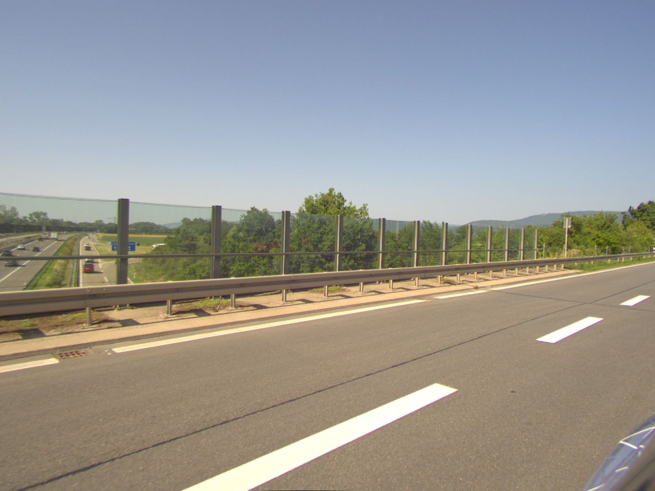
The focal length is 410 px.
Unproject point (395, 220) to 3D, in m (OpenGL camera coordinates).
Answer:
(2.25, 0.80, -13.73)

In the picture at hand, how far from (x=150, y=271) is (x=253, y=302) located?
2.19 m

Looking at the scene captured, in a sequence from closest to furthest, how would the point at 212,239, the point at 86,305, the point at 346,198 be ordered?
the point at 86,305
the point at 212,239
the point at 346,198

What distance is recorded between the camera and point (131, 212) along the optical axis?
25.2ft

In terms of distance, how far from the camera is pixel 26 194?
6.47 m

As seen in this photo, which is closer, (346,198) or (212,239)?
(212,239)

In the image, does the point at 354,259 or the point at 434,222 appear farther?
the point at 434,222

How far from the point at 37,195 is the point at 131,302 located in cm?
243

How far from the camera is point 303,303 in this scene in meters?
8.93

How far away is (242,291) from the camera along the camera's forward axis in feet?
25.8

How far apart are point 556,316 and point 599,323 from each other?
717 millimetres

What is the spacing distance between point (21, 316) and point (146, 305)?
203cm

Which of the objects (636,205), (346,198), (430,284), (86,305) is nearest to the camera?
(86,305)

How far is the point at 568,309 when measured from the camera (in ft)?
30.8

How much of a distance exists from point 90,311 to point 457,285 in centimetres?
1059

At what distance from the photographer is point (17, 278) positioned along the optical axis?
649cm

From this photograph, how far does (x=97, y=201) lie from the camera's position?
23.8 feet

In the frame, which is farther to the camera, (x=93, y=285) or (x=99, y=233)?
(x=99, y=233)

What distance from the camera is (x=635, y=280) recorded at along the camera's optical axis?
674 inches

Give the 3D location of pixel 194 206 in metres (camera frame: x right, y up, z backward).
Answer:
(-2.89, 0.81, -8.63)

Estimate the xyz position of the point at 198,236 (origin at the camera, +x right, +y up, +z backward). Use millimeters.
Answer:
(-2808, 188, -8693)

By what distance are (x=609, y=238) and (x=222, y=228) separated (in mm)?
41340

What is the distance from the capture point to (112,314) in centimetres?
705
